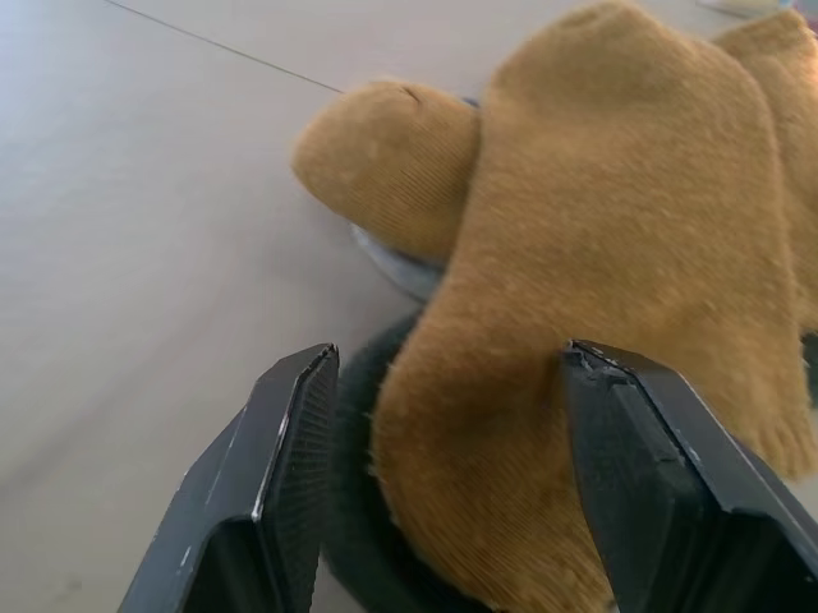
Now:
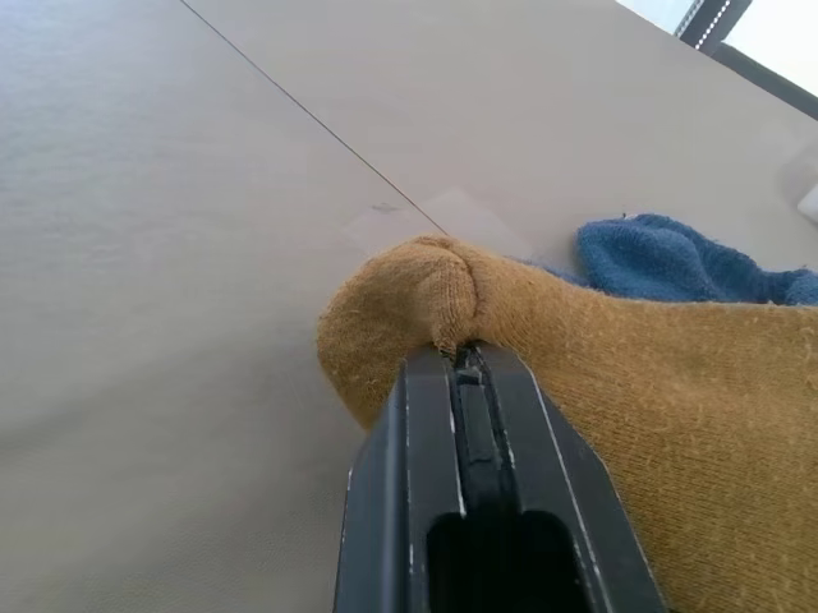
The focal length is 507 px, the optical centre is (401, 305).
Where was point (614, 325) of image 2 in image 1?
[508, 95]
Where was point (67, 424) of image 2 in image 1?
[142, 296]
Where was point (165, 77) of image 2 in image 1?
[115, 58]
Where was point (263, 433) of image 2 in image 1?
[283, 267]
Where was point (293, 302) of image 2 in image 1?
[277, 184]
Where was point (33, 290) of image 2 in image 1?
[82, 226]
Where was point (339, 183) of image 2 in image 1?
[286, 95]
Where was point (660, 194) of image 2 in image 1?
hidden
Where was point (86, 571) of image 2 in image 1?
[190, 369]
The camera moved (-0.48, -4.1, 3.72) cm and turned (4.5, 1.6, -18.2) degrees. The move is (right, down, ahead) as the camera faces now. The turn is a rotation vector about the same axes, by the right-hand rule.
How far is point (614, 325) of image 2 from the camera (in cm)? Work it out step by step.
Same point in image 1: (508, 95)
Lens distortion: small
Corrected for the turn = (508, 95) rotated by (-4.5, -1.6, 18.2) degrees = (543, 181)
Parallax in y = 181 - 325 = -144 px
Pixels from centre = 181 - 305 = -124 px
Depth = (focal length * move down - pixels from centre * move ahead) / parallax = (507 * (-4.1) - (-124) * 3.72) / (-144) = (-2078.7 - (-461.28)) / (-144) = -1617.42 / (-144) = 11.2 cm
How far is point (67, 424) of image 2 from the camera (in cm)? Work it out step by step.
Same point in image 1: (142, 296)
Lens distortion: small
Corrected for the turn = (142, 296) rotated by (-4.5, -1.6, 18.2) degrees = (135, 252)
Parallax in y = 252 - 424 = -172 px
Pixels from centre = 252 - 305 = -53 px
Depth = (focal length * move down - pixels from centre * move ahead) / parallax = (507 * (-4.1) - (-53) * 3.72) / (-172) = (-2078.7 - (-197.16)) / (-172) = -1881.54 / (-172) = 10.9 cm
